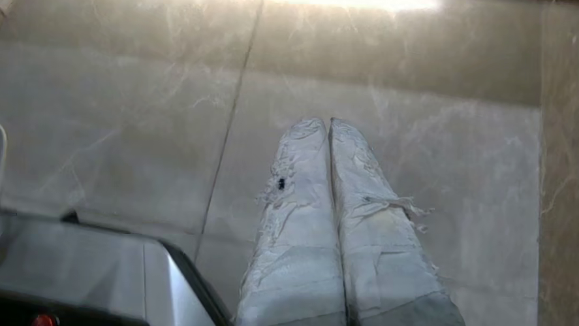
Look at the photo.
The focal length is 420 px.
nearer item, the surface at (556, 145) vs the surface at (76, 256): the surface at (76, 256)
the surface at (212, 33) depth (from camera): 80.4 cm
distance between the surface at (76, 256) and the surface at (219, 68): 43.0 cm
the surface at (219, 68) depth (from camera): 78.1 cm
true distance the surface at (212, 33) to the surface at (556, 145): 62.0 cm
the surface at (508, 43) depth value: 74.3 cm
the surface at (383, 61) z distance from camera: 75.3 cm
